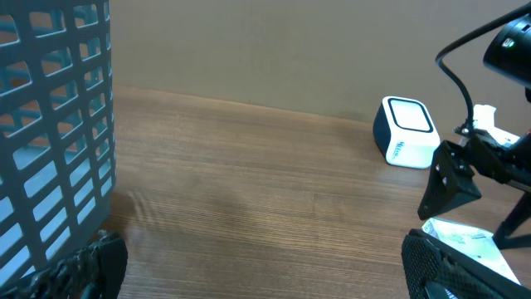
**Sideways move to line up with the grey basket near [58, 157], please.**
Left by 14.6 cm.

**How far does the arm still need to advance before the fingertips are even with the grey basket near [58, 157]?**
Approx. 9.5 cm.

